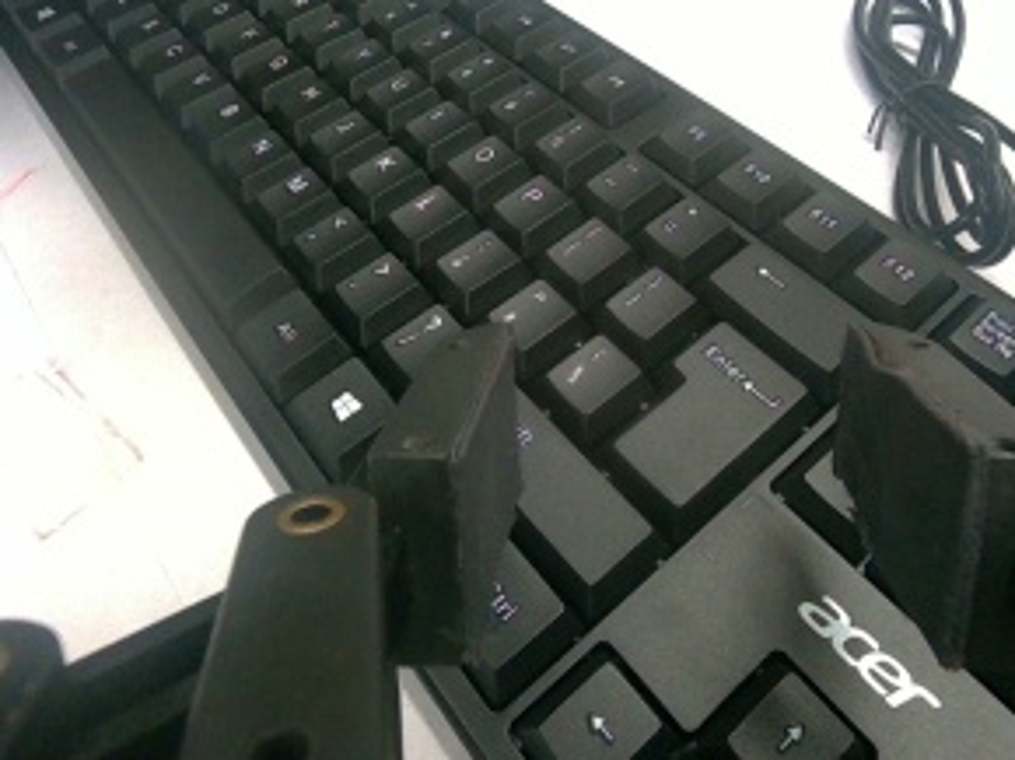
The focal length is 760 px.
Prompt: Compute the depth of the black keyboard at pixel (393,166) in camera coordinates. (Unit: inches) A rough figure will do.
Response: 7 in

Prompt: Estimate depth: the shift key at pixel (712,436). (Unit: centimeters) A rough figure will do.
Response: 13 cm

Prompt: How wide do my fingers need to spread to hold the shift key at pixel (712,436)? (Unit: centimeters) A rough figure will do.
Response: 2 cm

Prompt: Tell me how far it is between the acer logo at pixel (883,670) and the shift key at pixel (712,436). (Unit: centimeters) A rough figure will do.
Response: 4 cm

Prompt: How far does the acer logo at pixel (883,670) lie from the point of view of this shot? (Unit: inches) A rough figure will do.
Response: 4 in

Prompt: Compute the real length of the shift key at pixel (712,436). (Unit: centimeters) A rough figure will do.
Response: 4 cm

